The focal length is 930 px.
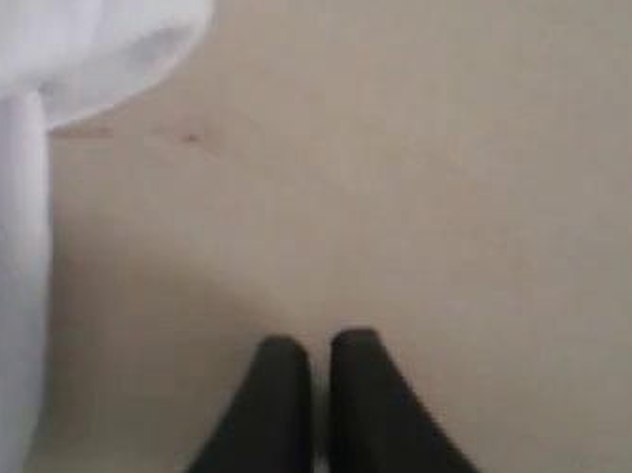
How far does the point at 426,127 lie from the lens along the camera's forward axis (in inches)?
4.96

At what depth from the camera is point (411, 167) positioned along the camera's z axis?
126 mm

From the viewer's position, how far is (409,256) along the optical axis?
0.126m

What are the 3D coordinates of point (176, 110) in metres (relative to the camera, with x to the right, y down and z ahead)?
(-0.019, -0.017, 0.128)

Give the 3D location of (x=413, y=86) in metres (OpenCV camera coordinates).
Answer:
(0.013, -0.021, 0.126)

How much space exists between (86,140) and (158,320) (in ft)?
0.088

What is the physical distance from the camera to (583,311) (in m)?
0.124

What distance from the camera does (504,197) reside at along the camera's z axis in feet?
0.410

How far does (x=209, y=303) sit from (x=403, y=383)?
0.112 feet

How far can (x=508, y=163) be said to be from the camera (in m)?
0.125

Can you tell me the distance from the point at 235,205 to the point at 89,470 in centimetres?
4.0

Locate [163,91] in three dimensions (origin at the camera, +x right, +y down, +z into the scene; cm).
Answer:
(-2.1, -2.0, 12.8)

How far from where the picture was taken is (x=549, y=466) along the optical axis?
0.406 ft

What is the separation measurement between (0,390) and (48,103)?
0.126ft

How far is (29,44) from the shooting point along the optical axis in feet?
0.391

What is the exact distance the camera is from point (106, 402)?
0.127 meters

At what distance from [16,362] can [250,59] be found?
0.051 metres

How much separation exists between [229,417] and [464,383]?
40mm
